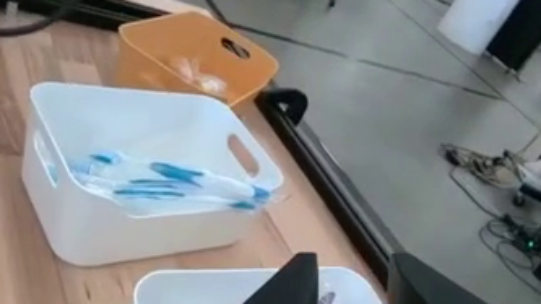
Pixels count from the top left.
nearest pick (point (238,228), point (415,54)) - point (238,228)
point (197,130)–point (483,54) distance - 21.3ft
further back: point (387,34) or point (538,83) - point (538,83)
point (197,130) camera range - 1.8ft
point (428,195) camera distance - 9.5ft
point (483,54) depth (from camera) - 20.9ft
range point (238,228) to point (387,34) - 16.7ft
